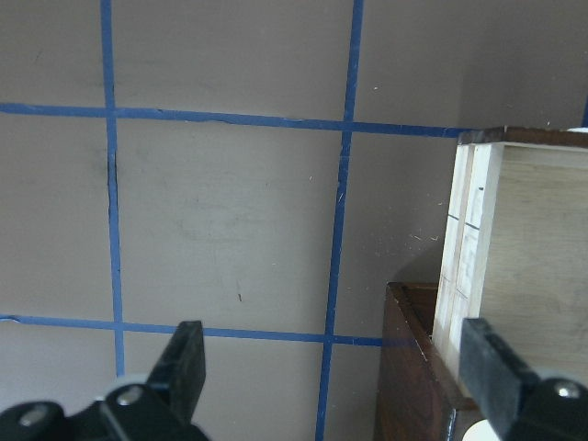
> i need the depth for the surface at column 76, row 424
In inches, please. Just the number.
3.8
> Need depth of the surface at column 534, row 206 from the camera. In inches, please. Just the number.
13.0
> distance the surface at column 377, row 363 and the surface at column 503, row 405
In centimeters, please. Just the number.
40.0
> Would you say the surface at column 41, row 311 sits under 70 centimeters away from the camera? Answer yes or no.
Yes.
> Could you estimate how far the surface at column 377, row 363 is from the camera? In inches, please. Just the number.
19.3
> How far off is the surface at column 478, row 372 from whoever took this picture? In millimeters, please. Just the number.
128
